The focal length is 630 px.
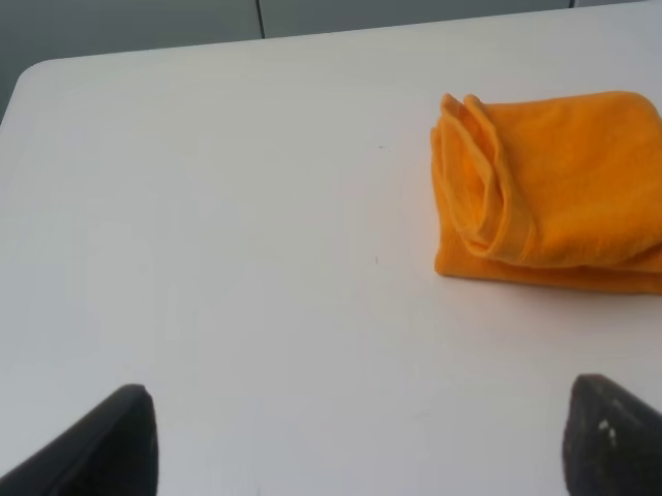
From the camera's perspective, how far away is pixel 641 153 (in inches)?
17.44

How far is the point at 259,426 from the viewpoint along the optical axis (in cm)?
38.7

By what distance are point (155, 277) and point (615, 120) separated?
0.357 metres

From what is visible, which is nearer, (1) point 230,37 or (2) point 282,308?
(2) point 282,308

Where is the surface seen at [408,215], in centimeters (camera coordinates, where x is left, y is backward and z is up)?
(-6.2, -49.4, 2.3)

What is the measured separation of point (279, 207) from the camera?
1.652ft

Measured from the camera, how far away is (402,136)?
552mm

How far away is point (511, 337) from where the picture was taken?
422 mm

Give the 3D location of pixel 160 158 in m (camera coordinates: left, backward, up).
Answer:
(0.145, -0.543, 0.074)

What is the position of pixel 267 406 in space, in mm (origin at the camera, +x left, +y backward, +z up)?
(39, -395, -101)

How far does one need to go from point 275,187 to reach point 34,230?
0.190 m

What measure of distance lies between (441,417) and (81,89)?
0.456m

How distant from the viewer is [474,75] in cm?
60.3

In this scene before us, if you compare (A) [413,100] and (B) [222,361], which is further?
(A) [413,100]

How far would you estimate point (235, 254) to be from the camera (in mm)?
473

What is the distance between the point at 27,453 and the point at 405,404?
0.230 metres

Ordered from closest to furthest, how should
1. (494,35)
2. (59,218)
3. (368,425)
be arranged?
(368,425) → (59,218) → (494,35)

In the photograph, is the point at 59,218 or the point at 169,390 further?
the point at 59,218

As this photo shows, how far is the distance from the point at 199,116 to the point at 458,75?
9.76 inches

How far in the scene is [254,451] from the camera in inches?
14.87

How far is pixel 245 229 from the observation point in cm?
48.9

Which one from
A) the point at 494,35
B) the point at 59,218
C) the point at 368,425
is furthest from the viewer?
the point at 494,35

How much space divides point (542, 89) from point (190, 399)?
41.7 cm
